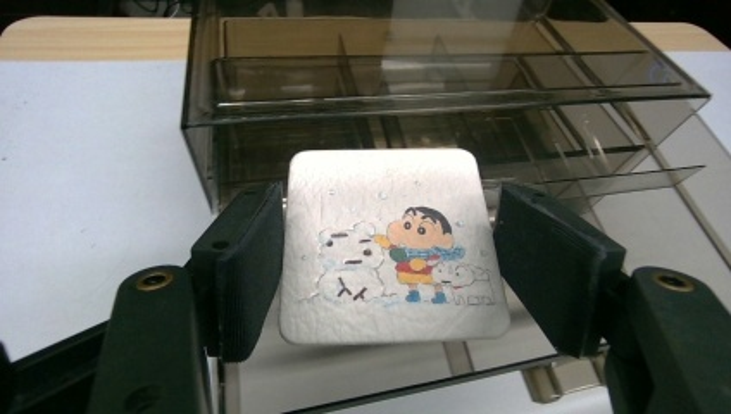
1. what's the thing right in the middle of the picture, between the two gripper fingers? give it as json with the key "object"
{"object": "white square coaster with a cartoon print"}
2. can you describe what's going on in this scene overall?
a dark gripper has its two fingers on either side of a pale square piece with a cartoon kid printed on it. behind it is a smoky see-through box with compartments and what looks like a pulled-out drawer, all on a white surface with a wooden edge at the back.
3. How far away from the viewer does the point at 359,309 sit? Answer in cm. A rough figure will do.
9 cm
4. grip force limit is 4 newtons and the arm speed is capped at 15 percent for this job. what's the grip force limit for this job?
the grip force limit is 4 newtons.
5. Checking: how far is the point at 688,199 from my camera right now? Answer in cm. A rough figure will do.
18 cm
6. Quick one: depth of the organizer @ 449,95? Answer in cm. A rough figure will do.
15 cm
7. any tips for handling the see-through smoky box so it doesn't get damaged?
move it gently, avoid scratching it
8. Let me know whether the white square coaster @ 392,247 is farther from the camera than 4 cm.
yes
